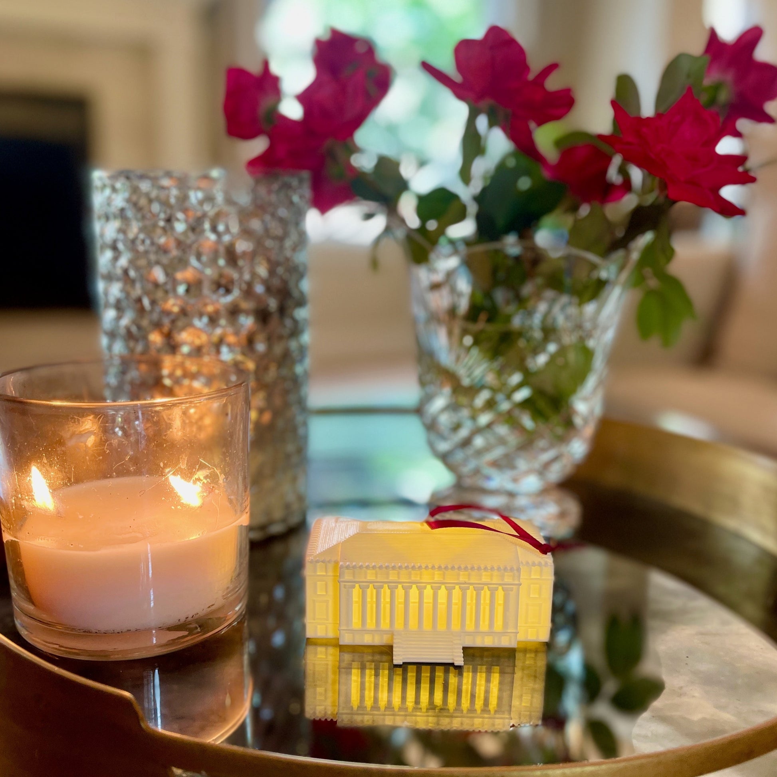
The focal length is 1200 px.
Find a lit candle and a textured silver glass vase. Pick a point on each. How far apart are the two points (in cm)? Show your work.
Lit candle: at (129, 552), depth ≈ 40.8 cm
Textured silver glass vase: at (217, 301), depth ≈ 52.3 cm
Difference in the image plane ≈ 9.4 cm
Depth difference = 52.3 - 40.8 = 11.5 cm
Distance = √(difference in the image plane² + depth difference²) = √(9.4² + 11.5²) = 14.9 cm
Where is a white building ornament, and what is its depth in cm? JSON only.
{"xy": [424, 587], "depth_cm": 42.4}
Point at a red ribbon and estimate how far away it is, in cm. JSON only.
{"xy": [482, 526], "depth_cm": 44.7}
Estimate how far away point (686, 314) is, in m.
0.563
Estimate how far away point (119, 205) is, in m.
0.510
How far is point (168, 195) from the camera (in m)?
0.503
